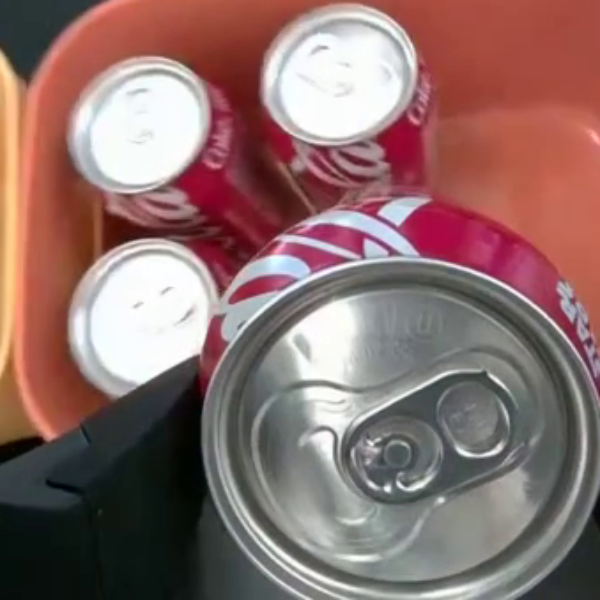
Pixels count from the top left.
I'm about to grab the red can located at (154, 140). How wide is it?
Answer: 59mm
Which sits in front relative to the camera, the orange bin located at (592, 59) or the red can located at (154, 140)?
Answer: The red can
